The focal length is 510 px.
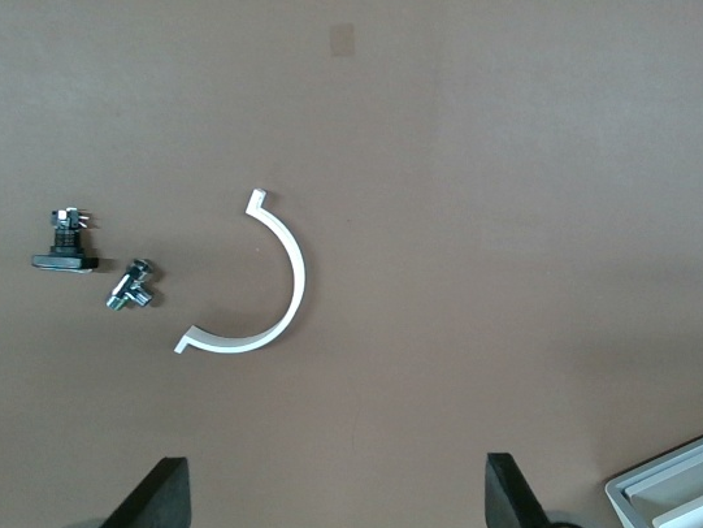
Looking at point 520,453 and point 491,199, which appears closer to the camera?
point 491,199

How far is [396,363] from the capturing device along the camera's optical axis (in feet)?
1.817

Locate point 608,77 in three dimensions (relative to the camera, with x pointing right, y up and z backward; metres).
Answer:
(0.254, 0.184, -0.487)

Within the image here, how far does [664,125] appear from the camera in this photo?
493 mm

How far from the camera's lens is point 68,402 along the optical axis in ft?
1.907

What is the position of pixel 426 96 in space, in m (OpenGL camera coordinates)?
(0.075, 0.165, -0.500)

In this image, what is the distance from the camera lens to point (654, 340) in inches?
21.05

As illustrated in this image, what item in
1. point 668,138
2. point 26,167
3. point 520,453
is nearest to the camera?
point 668,138

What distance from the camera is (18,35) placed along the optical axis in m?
0.507

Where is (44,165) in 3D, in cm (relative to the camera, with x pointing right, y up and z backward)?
(-31.6, 10.1, -53.1)

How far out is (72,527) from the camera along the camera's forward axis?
2.012 ft

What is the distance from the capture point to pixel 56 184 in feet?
1.751

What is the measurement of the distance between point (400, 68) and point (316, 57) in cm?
8.3

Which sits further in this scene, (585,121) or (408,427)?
(408,427)

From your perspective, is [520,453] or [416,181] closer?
[416,181]

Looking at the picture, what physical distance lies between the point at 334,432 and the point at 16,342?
369mm

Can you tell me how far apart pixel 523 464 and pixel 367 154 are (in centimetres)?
39.4

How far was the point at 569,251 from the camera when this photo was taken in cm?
52.2

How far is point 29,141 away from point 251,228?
0.791 feet

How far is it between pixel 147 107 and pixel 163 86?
2.6 centimetres

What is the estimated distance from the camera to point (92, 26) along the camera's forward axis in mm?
502

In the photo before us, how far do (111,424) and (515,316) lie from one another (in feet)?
1.556

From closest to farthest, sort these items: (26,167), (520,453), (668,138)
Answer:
1. (668,138)
2. (26,167)
3. (520,453)
